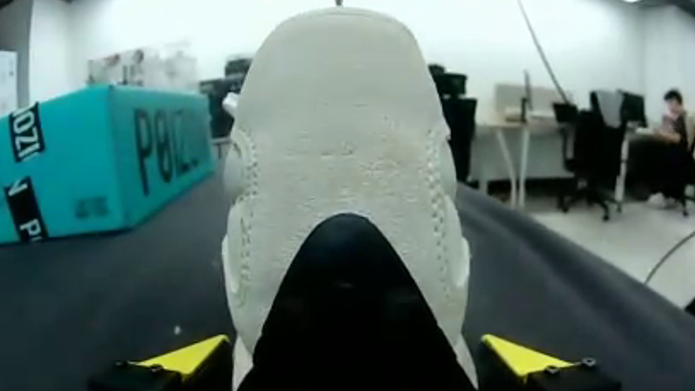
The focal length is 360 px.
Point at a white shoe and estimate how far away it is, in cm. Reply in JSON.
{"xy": [342, 132], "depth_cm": 8.2}
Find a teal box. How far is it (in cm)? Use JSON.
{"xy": [79, 163], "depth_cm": 29.6}
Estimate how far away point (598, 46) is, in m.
3.167
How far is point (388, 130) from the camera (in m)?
0.082
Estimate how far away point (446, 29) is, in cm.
302.1
